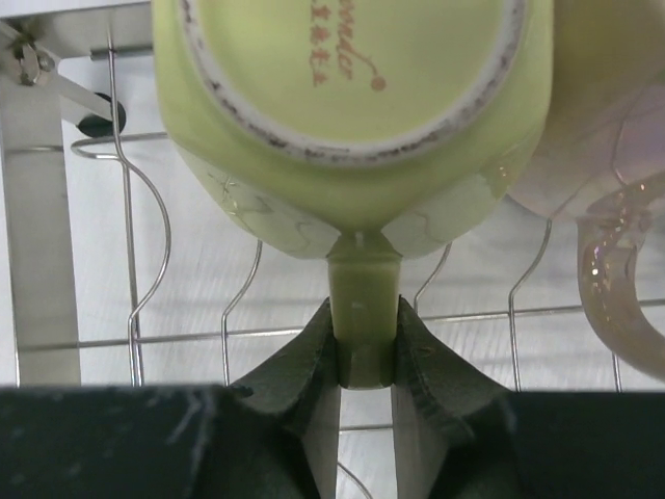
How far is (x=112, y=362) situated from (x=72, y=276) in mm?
69

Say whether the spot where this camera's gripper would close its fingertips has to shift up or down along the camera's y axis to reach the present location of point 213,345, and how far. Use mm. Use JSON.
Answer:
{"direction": "down", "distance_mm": 30}

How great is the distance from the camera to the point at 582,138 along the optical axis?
0.107 meters

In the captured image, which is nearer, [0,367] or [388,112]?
[388,112]

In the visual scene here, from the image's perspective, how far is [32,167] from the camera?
18.3 cm

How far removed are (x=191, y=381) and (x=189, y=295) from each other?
0.142 ft

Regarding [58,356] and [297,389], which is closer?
[297,389]

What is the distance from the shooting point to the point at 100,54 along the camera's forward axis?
19.4 cm

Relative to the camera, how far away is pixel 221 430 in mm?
35

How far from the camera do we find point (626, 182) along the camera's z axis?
11.3 cm

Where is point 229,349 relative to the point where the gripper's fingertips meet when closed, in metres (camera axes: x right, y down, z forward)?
(-0.064, 0.032, 0.083)

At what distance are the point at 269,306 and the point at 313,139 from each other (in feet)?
0.549

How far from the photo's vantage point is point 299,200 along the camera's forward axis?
3.03 inches

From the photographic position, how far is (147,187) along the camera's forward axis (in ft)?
0.795

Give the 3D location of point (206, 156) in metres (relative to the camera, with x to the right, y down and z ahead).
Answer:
(-0.021, -0.016, 0.077)

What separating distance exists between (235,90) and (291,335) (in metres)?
0.171

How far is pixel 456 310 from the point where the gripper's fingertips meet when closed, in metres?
0.086

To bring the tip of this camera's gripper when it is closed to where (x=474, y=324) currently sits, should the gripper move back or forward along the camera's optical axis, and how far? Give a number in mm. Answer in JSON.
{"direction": "forward", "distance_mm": 68}

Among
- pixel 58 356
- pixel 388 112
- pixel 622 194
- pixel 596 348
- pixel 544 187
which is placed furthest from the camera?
pixel 596 348

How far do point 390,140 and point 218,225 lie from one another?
17.8 centimetres

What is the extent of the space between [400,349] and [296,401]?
40 mm

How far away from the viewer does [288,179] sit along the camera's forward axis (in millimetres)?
75

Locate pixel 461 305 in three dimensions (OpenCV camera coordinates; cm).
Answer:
(6.4, 2.8, 21.8)

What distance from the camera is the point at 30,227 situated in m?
0.178

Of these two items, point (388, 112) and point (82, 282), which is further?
point (82, 282)

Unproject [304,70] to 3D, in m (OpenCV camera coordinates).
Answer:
(-0.004, -0.028, 0.071)

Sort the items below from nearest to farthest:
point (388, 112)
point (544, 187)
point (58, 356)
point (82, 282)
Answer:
point (388, 112) → point (544, 187) → point (58, 356) → point (82, 282)
